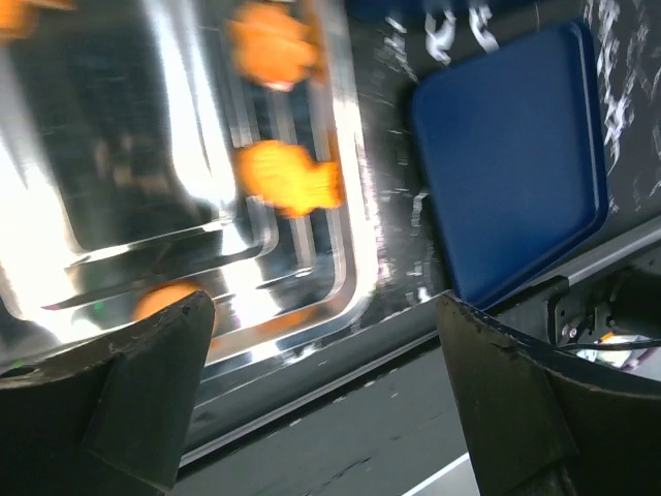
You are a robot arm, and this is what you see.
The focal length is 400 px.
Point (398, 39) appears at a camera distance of 10.1 in.
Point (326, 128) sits 9.7 in from the camera.
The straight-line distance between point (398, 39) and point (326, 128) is 3.0 in.
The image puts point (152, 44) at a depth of 7.9 in.
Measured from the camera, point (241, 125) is 8.9 in away.
